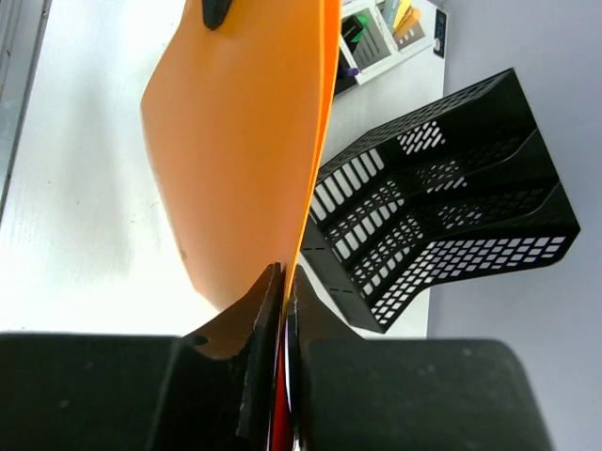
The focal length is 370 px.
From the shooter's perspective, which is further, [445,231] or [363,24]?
[445,231]

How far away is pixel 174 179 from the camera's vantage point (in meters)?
0.288

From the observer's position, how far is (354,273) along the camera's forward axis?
640 millimetres

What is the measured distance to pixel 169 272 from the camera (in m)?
0.498

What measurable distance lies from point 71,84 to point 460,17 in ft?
2.537

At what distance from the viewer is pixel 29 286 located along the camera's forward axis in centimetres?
42.0

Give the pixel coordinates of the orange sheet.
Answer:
(245, 141)

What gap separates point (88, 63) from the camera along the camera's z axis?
46.3 centimetres

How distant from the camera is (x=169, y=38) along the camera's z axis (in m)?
0.515

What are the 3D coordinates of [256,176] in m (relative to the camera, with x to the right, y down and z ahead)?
(-0.021, -0.026, 0.173)

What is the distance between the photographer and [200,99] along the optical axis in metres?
0.220

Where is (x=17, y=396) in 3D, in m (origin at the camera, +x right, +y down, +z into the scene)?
(-0.024, 0.014, 0.030)

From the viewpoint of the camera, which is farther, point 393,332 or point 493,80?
point 393,332

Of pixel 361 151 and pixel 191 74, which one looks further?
pixel 361 151

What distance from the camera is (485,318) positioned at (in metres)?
0.650

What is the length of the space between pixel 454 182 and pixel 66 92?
1.913 ft

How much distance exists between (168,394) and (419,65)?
2.828 ft

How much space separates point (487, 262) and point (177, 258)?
18.23 inches
